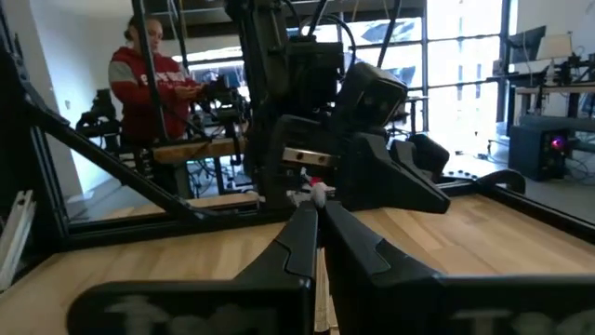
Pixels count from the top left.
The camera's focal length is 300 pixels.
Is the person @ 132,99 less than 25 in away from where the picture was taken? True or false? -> False.
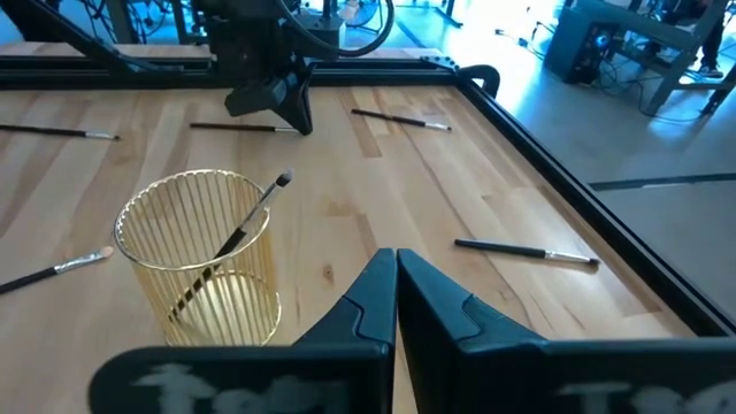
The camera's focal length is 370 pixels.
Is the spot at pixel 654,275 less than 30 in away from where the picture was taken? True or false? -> True.
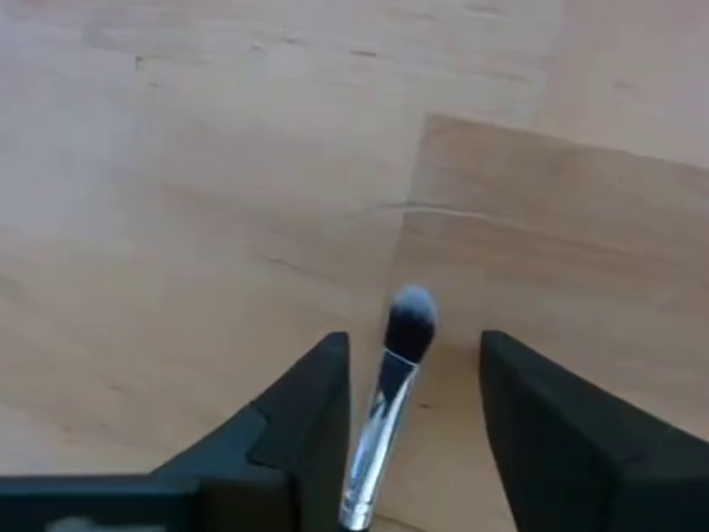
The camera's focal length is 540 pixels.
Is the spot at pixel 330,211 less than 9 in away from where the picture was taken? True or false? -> True.
